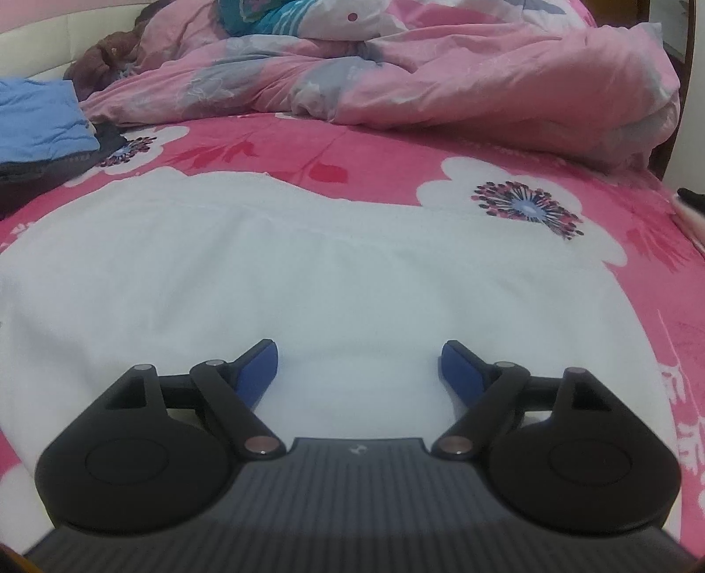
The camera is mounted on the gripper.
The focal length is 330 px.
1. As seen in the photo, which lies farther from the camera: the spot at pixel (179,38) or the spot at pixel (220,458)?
the spot at pixel (179,38)
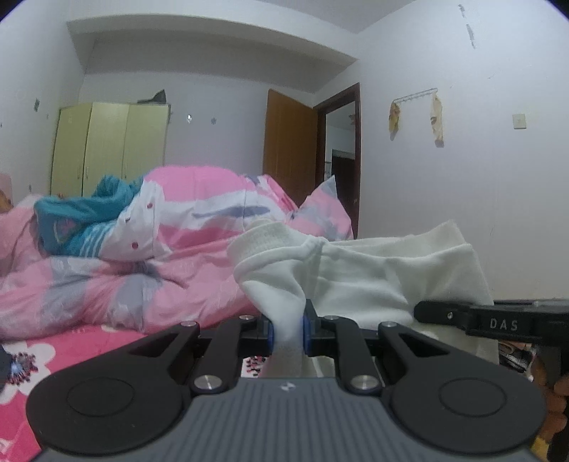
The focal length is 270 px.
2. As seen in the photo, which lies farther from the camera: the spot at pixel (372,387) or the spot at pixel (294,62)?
the spot at pixel (294,62)
